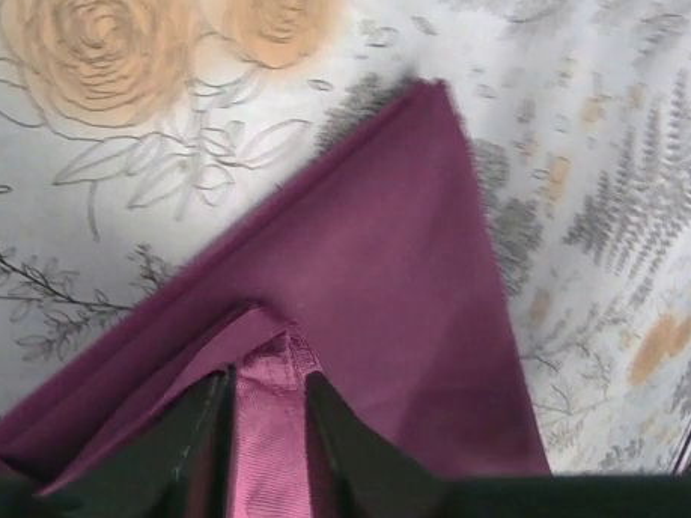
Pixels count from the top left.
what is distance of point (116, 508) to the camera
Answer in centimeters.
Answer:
7 cm
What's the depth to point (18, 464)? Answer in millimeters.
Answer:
137 mm
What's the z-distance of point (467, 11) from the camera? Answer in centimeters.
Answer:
19 cm
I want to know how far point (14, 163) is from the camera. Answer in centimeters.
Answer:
12 cm
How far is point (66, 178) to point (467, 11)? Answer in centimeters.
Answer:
12 cm
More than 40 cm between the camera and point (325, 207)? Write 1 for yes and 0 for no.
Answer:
0
